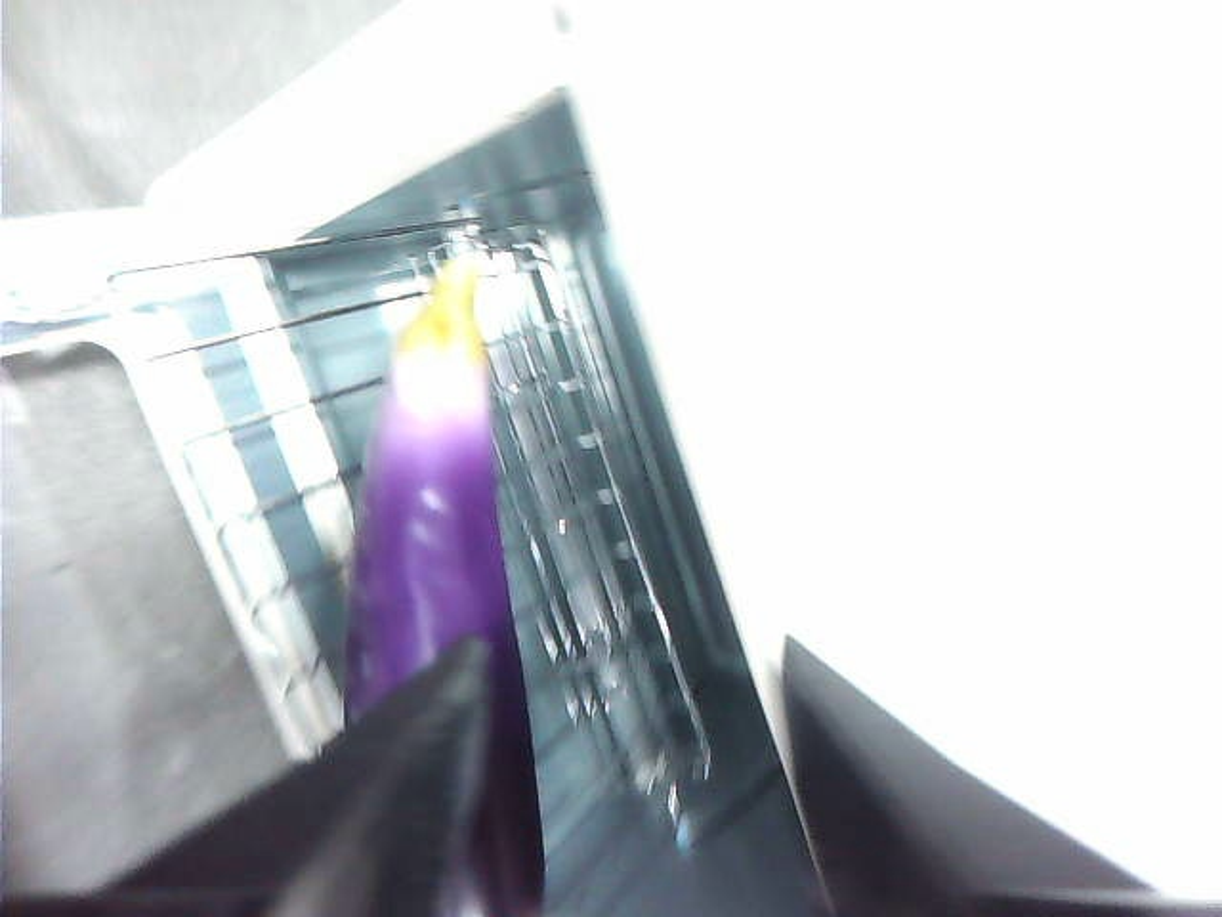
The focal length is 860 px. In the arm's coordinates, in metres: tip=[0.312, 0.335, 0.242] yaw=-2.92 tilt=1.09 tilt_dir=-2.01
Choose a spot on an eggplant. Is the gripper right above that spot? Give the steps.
Eggplant: at (430, 587)
Spot straight below the gripper: (56, 742)
Offset right in the picture ≈ -0.021 m, after correcting for the viewing angle (in raw pixels, the point is right of the landing spot)
Offset up in the picture ≈ 0.010 m
Picture right, in the arm's axes = (cos(yaw), sin(yaw)) = (cos(-2.92), sin(-2.92)) = (-0.976, -0.220)
Picture up, in the arm's axes = (-sin(yaw), cos(yaw)) = (0.220, -0.976)
Move = offset right × picture right + offset up × picture up = -0.021 × (-0.976, -0.220) + 0.010 × (0.220, -0.976) = (0.023, -0.005) m
Target = tip + move = (0.312, 0.335) + (0.023, -0.005) = (0.335, 0.330) m
Distance to move = √(0.023² + (-0.005)²) = 0.024 m
Lined up (within 0.02 m)? 0.024 ≥ 0.02, so no
